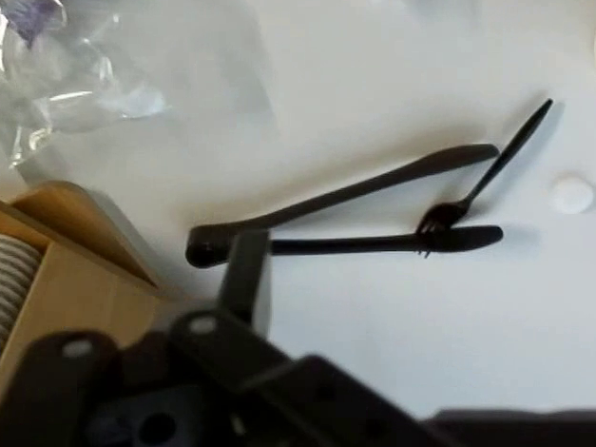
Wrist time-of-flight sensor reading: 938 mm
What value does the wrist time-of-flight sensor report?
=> The wrist time-of-flight sensor reports 938 mm.
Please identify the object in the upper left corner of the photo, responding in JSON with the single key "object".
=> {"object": "clear plastic bag"}
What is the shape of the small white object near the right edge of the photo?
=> The small white object is round.
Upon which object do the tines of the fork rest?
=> On the black tongs
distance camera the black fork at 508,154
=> About 0.475 m.
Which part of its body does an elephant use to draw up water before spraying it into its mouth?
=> An elephant uses its trunk to draw up water.
